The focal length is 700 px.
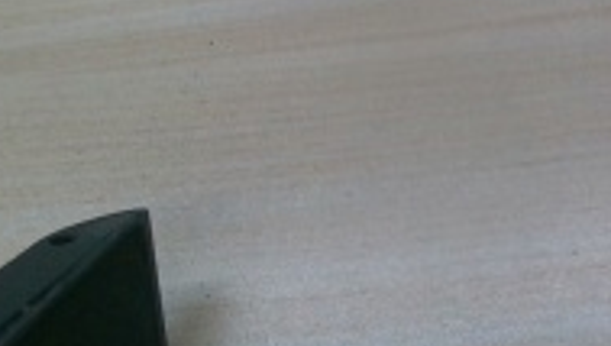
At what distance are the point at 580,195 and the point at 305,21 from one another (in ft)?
0.188

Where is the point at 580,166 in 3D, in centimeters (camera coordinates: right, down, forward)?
(4.3, -0.1, 10.6)

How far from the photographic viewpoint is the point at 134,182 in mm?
117

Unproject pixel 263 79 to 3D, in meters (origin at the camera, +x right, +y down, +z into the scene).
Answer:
(-0.007, -0.016, 0.123)

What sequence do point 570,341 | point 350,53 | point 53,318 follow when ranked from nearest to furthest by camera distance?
point 53,318
point 570,341
point 350,53

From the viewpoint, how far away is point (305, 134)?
0.117 metres

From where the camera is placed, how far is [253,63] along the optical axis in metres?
0.125

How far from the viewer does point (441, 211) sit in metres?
0.106

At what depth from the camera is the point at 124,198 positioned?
0.116 m

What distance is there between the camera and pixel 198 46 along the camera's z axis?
129mm

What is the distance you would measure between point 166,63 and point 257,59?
1.6cm

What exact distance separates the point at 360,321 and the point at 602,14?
0.069 m

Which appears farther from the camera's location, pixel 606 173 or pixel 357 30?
pixel 357 30

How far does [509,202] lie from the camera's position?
4.13 inches

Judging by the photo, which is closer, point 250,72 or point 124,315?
point 124,315

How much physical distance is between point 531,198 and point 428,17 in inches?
1.55

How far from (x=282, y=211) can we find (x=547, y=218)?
4.1cm

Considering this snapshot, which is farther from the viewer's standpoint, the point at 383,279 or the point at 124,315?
the point at 383,279

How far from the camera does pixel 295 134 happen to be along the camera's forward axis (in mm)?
117

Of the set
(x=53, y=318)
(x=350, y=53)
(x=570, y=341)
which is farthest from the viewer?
(x=350, y=53)

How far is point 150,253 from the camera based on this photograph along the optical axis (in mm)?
86

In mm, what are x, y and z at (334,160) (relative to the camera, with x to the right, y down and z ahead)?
(5, -2, 114)
